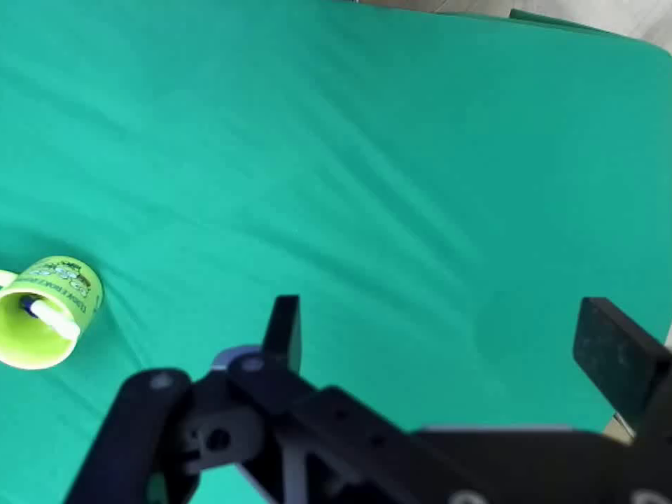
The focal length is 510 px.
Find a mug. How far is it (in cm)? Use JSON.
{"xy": [54, 291], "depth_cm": 49.6}
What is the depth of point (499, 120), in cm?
59.8
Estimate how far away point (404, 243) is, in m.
0.628
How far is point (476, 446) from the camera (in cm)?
9.2
